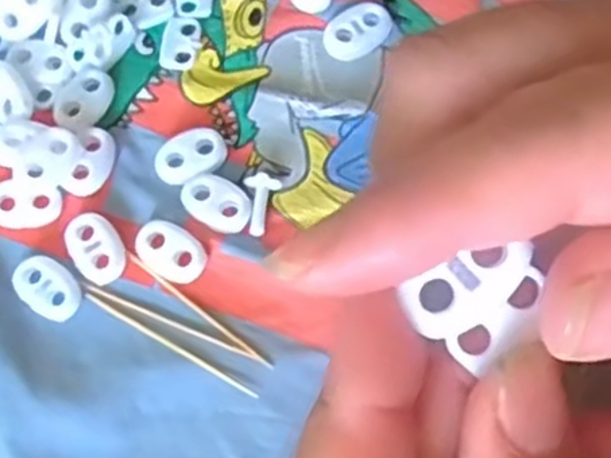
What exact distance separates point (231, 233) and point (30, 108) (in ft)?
0.248

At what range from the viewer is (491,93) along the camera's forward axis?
133 mm

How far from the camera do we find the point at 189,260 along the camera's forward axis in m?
0.261

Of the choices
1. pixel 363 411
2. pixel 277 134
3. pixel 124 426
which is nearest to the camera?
pixel 363 411

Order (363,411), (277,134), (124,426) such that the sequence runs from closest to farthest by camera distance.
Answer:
(363,411)
(124,426)
(277,134)

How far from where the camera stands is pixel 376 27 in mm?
285

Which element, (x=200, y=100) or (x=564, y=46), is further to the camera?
(x=200, y=100)

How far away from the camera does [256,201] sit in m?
0.269

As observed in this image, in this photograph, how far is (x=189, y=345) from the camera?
0.844 ft

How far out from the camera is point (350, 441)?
12.5cm

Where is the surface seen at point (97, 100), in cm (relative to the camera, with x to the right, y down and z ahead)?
(-6.6, -4.1, 27.9)

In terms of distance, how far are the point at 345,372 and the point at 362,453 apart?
13 millimetres

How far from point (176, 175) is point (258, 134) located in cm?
3.0

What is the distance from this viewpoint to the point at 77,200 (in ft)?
0.886

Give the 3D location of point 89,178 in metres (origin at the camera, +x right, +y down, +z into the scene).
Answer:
(-0.067, -0.016, 0.271)

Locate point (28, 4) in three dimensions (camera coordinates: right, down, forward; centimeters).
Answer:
(-9.0, -7.3, 28.6)

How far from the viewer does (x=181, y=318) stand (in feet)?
0.853

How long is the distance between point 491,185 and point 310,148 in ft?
0.523

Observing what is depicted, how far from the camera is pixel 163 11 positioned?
293 millimetres

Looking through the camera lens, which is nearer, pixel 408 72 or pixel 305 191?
pixel 408 72

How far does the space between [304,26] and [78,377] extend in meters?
0.133

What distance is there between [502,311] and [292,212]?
0.466ft
